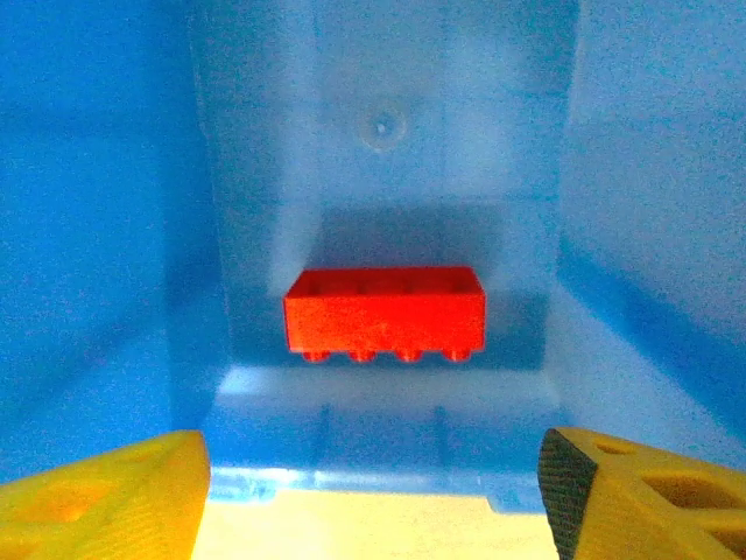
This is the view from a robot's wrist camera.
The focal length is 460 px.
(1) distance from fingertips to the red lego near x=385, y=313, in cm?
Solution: Close to 6.0 centimeters.
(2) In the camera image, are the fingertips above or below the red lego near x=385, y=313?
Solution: In the camera image, the fingertips are below the red lego near x=385, y=313.
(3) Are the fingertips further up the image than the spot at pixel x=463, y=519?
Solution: Yes.
